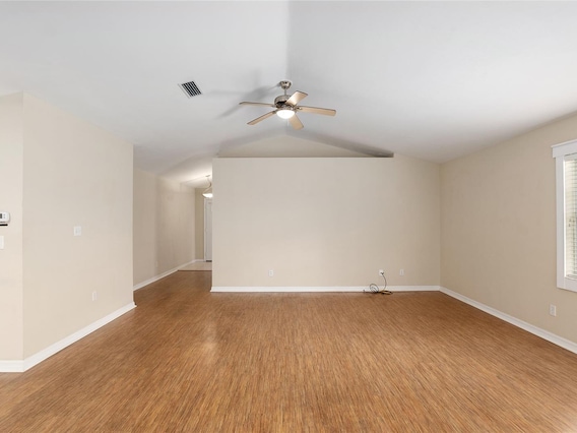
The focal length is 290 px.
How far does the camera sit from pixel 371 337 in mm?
3458

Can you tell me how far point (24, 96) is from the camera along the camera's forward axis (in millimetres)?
2705

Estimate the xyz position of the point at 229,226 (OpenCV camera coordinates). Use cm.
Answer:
(-118, 19, 569)

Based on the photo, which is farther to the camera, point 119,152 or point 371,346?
point 119,152

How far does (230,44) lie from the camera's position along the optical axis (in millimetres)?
2554

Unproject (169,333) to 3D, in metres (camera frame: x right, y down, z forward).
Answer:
(-1.48, 1.46, 3.57)

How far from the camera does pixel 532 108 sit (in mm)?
3099

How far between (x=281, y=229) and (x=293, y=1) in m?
4.02

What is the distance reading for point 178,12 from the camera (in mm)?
2098

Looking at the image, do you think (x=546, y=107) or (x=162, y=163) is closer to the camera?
(x=546, y=107)

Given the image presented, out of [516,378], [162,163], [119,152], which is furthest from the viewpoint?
[162,163]

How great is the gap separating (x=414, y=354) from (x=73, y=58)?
13.7ft

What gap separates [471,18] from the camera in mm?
2068

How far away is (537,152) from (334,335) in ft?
10.9

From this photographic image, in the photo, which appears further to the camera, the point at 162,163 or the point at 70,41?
the point at 162,163

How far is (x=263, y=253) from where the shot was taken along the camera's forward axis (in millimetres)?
5708

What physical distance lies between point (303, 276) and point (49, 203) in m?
4.12

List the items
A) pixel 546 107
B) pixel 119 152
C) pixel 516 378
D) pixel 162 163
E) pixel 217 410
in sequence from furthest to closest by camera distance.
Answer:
pixel 162 163 > pixel 119 152 > pixel 546 107 > pixel 516 378 > pixel 217 410

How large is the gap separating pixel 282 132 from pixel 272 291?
3.18 m

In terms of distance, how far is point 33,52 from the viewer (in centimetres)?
221

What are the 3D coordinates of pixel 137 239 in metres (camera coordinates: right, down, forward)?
(-3.08, 0.47, 5.86)

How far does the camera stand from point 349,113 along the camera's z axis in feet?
13.9

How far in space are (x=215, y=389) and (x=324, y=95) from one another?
3430 mm
